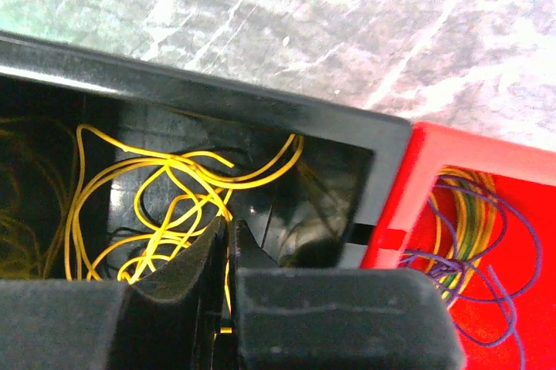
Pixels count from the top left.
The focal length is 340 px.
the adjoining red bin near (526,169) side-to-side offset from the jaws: Right by 9 cm
